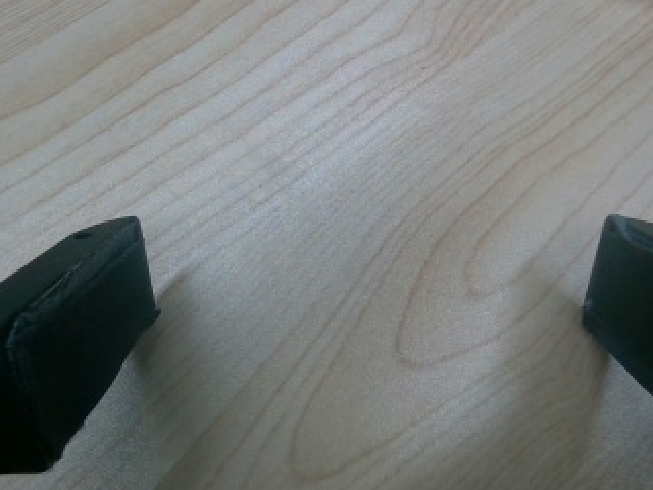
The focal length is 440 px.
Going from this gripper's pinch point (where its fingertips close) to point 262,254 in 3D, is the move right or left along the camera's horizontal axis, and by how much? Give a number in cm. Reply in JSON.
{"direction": "left", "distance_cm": 2.7}

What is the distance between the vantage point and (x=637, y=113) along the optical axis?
11.4cm

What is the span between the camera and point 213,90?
0.389ft

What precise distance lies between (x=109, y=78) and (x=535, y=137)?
0.375 feet

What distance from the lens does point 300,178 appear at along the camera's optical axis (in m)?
0.108

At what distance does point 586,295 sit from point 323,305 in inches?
2.25

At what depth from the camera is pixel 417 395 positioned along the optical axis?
89 millimetres

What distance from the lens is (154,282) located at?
9.9cm

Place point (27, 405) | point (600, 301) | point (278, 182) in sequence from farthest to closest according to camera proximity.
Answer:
point (278, 182) > point (600, 301) > point (27, 405)

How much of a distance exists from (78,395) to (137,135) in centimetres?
7.1

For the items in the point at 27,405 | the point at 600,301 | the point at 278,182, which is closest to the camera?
the point at 27,405

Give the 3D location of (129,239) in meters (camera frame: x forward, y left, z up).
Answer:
(0.078, 0.034, 0.001)

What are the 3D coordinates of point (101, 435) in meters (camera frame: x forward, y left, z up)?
(0.087, 0.044, -0.037)

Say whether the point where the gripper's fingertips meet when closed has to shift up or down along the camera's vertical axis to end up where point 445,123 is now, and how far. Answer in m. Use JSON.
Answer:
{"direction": "up", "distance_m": 0.033}

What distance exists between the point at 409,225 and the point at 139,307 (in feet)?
0.196

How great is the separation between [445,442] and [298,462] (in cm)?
2.9

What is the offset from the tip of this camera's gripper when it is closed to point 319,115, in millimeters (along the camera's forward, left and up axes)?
(4, 14, 36)

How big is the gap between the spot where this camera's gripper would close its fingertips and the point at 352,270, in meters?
0.014

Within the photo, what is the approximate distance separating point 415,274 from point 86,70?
10.4 centimetres

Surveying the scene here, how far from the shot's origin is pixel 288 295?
97 mm

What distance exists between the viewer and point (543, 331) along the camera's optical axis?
0.306 feet

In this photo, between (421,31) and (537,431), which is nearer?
(537,431)

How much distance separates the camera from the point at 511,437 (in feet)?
0.280

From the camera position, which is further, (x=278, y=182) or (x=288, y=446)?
(x=278, y=182)

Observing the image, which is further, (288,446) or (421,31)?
(421,31)

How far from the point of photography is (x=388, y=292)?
0.097 meters

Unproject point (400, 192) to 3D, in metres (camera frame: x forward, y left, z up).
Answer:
(0.106, -0.018, 0.013)
